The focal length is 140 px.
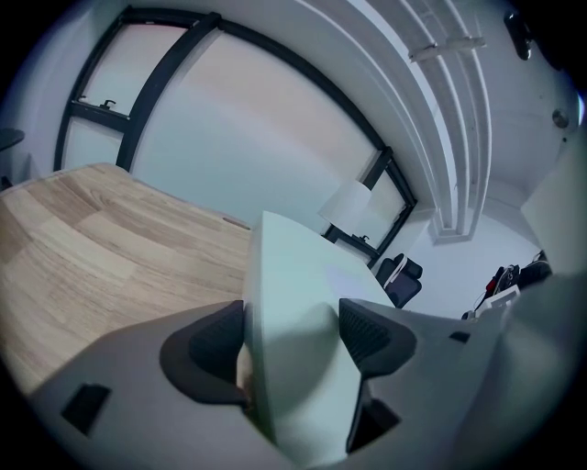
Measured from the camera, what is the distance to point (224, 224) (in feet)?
1.570

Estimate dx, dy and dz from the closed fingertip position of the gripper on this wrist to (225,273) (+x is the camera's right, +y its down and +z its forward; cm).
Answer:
(-16.4, 3.3, 18.0)

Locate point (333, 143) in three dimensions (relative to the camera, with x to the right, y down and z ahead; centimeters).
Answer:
(28.4, -65.8, 87.0)

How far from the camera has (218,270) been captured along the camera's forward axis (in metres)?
0.285

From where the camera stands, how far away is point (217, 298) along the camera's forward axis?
0.734ft

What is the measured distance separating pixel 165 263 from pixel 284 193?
0.822m

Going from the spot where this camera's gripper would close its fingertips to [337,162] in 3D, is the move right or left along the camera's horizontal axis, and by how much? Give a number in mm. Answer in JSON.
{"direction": "right", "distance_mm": 323}

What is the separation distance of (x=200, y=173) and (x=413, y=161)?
1.569m

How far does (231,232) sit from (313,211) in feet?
2.406

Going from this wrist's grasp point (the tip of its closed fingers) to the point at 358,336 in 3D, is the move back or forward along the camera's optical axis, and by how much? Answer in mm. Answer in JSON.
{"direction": "back", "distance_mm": 46}

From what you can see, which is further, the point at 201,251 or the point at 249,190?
the point at 249,190

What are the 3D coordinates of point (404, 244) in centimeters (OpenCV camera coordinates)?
(126.7, 10.9, 134.9)

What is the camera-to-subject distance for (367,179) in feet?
3.378

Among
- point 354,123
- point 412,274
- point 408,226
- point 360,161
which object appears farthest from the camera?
point 408,226

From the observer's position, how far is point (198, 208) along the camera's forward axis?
45.4 cm

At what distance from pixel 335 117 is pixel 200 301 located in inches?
47.11

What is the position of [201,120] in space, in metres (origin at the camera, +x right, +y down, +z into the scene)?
(-0.527, -0.654, 0.567)

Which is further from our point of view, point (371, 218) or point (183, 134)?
point (371, 218)

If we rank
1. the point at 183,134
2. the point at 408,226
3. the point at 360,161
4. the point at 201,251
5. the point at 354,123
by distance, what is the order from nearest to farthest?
the point at 201,251 < the point at 183,134 < the point at 354,123 < the point at 360,161 < the point at 408,226

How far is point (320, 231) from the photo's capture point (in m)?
1.179

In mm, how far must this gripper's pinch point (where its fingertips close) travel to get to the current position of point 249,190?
865

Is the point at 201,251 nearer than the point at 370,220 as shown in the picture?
Yes

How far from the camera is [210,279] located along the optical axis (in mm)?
250

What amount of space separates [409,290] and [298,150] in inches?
64.35

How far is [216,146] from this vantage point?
0.666 metres

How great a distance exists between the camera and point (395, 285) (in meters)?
1.196

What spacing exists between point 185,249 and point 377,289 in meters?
0.379
